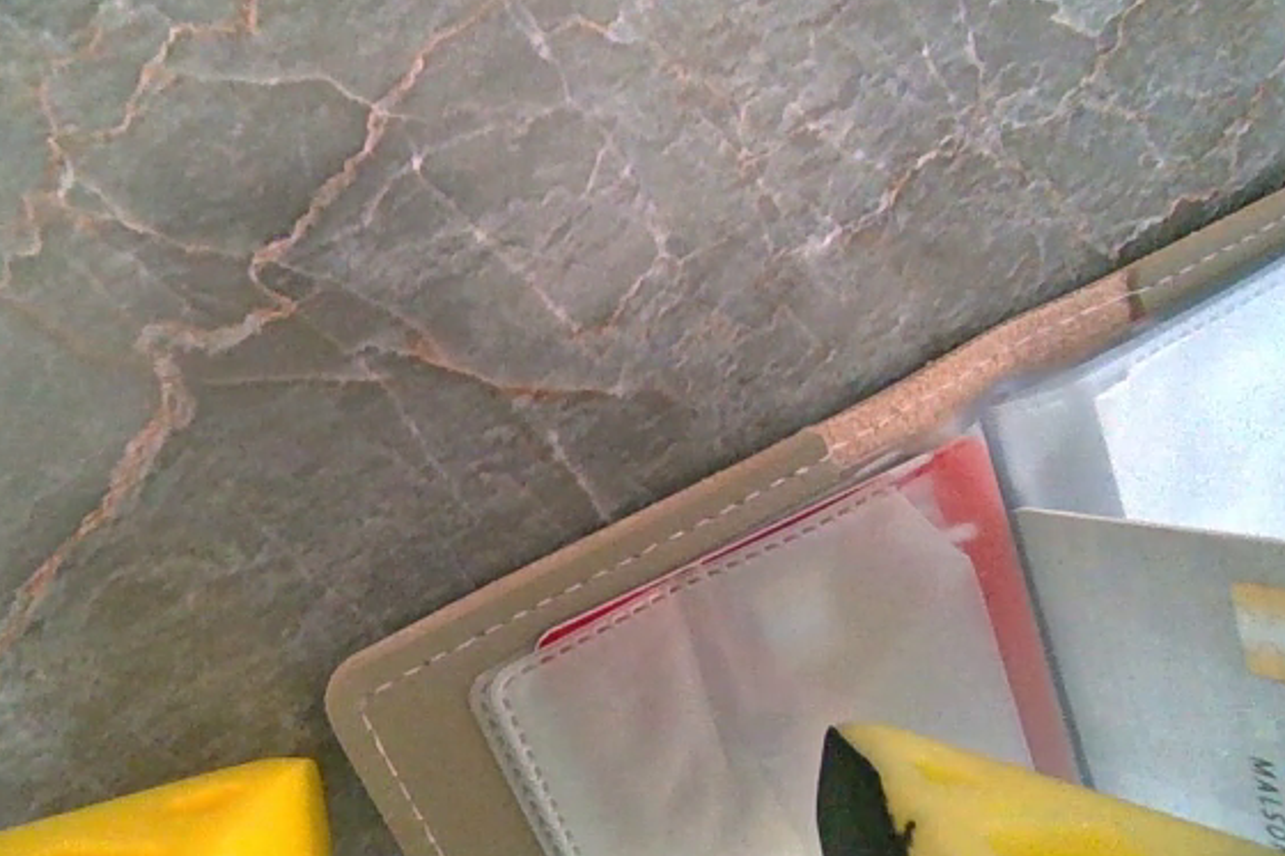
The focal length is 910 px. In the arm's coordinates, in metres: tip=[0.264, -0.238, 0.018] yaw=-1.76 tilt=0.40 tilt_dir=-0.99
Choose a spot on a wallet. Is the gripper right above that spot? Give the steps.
Wallet: at (1029, 556)
Where the gripper would land: (562, 763)
Error right in the image: about 0.056 m
Error up in the image: about 0.018 m
Image right, in the arm's axes = (cos(yaw), sin(yaw)) = (cos(-1.76), sin(-1.76)) = (-0.188, -0.982)
Image up, in the arm's axes = (-sin(yaw), cos(yaw)) = (0.982, -0.188)
Move = error right * image right + error up * image up = 0.056 * (-0.188, -0.982) + 0.018 * (0.982, -0.188) = (0.007, -0.058) m
Target = tip + move = (0.264, -0.238) + (0.007, -0.058) = (0.271, -0.296) m
Distance to move = sqrt(0.007^2 + (-0.058)^2) = 0.058 m
Lined up (within 0.02 m)? 0.058 >= 0.02, so no
